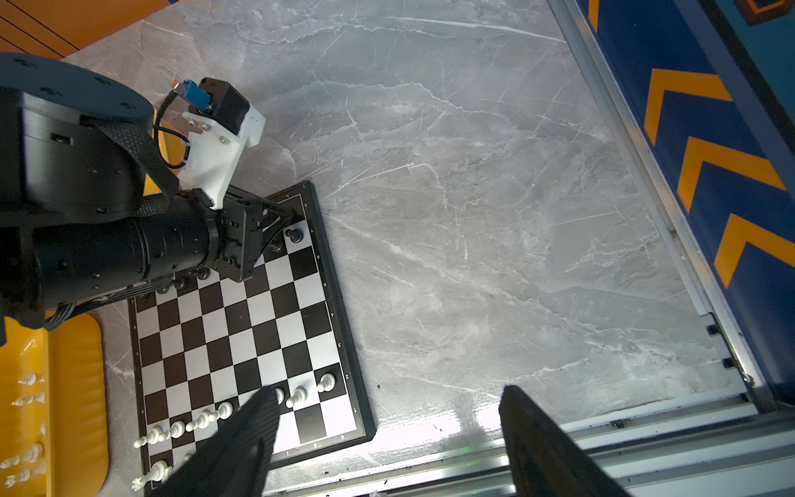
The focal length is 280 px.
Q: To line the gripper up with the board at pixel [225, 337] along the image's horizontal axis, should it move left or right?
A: left
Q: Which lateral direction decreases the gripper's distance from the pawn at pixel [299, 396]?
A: left
